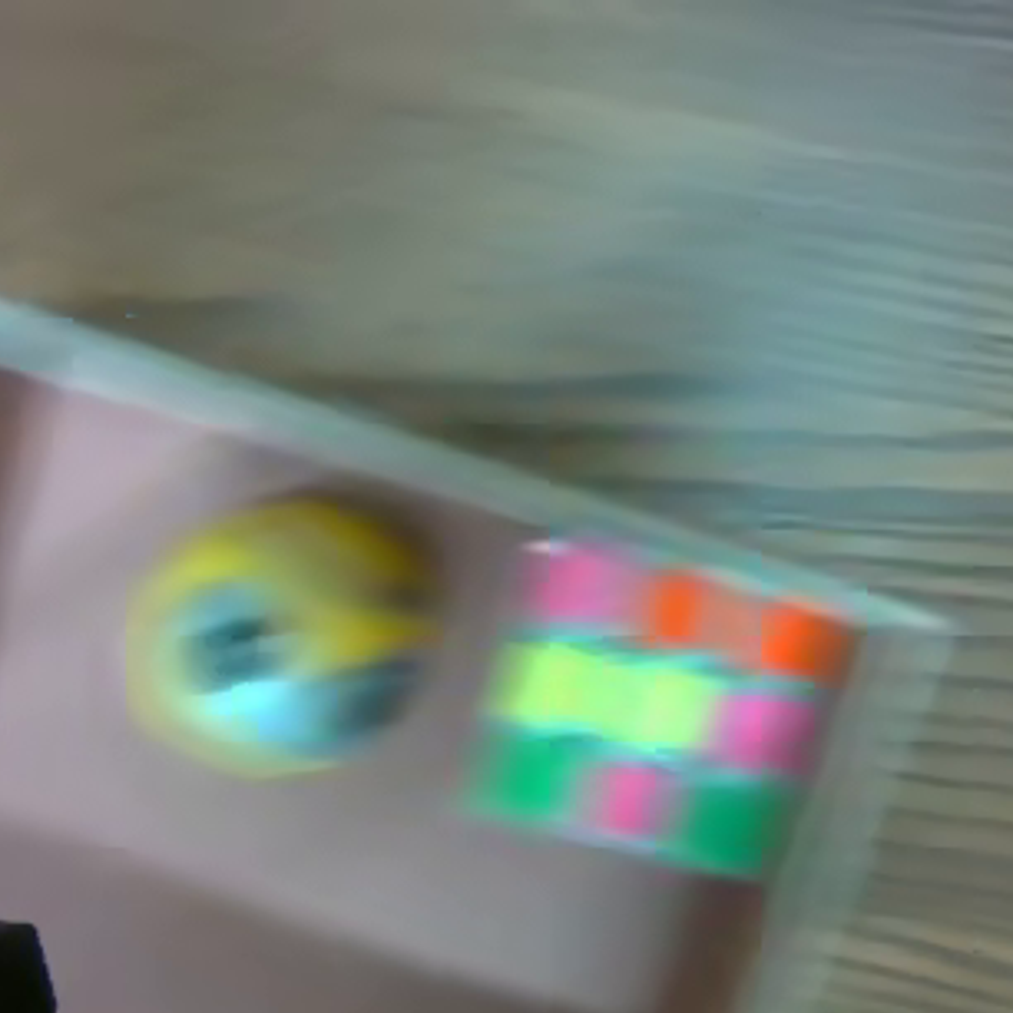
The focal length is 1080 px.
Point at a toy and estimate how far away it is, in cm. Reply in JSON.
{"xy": [279, 610], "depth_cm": 21.6}
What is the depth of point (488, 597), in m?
0.257
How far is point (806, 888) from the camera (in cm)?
26.1
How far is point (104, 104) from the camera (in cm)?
25.0
